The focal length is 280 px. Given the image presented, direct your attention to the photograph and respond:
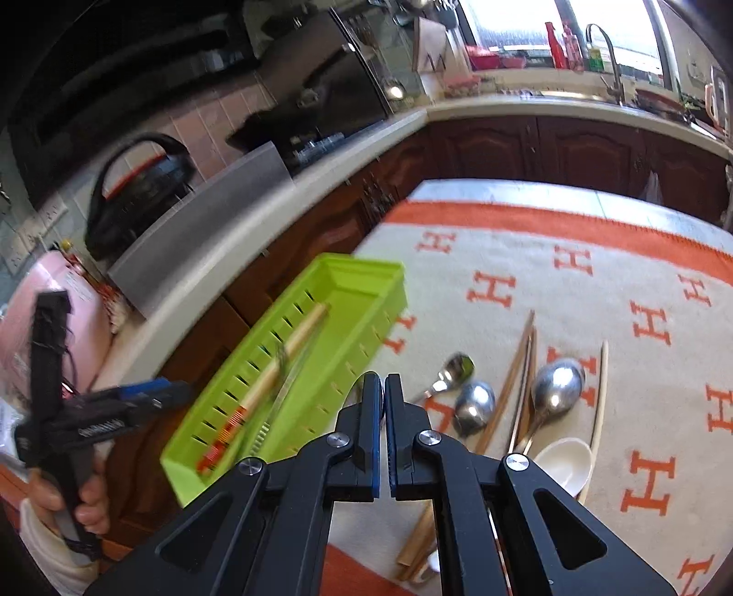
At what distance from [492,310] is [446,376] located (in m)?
0.08

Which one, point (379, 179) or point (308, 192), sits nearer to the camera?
point (308, 192)

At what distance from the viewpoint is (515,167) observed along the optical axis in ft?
2.40

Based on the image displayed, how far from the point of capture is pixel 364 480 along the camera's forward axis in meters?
0.07

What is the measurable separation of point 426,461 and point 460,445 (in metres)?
0.01

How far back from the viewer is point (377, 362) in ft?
0.83

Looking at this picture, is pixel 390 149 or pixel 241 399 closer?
pixel 241 399

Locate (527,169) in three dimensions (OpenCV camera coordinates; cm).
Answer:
(47.0, -46.2, 71.5)

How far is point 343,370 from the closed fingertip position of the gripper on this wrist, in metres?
0.10

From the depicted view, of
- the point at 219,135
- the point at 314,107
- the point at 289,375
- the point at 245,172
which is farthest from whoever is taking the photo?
the point at 219,135

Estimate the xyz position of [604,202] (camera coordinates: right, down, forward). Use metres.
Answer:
(0.357, -0.178, 0.311)

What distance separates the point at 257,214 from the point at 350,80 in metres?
0.63

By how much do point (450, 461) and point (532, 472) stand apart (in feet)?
0.08

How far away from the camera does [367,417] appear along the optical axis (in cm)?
9.2

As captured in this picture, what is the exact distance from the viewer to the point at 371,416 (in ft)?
0.30

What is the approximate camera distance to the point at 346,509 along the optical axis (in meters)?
0.17

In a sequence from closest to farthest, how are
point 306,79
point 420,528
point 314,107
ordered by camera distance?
point 420,528
point 306,79
point 314,107

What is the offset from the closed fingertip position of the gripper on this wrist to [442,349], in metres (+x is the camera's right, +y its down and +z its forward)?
(0.054, -0.006, 0.112)

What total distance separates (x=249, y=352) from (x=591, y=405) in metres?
0.31

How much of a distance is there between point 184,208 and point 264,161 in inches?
6.57

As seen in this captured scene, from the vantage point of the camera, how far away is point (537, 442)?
160 mm

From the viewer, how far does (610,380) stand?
16.2cm

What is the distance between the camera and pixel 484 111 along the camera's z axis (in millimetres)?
638

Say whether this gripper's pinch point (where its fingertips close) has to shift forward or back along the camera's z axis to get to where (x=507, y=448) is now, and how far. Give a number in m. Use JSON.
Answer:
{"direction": "forward", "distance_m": 0.036}

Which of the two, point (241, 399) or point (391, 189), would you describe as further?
point (391, 189)

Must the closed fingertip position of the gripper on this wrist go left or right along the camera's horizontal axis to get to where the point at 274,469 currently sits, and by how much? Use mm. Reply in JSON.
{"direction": "left", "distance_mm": 32}

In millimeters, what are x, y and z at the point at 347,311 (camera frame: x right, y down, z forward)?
(-35, -4, 314)
